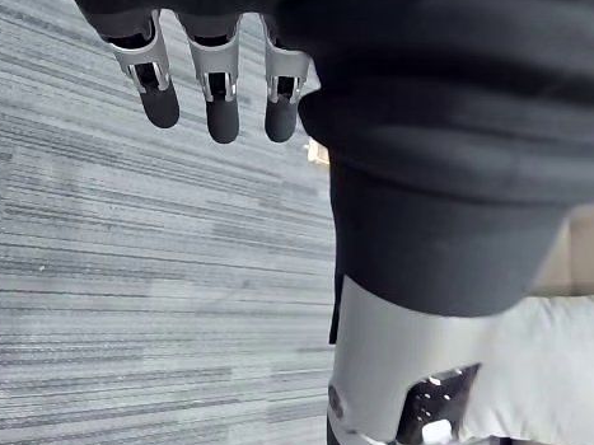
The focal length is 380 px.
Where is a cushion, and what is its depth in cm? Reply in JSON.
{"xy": [553, 380], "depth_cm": 102.2}
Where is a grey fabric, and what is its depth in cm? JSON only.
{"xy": [154, 265], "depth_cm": 62.6}
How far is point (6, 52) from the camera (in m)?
0.541
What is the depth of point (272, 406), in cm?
73.2
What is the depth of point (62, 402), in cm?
54.5
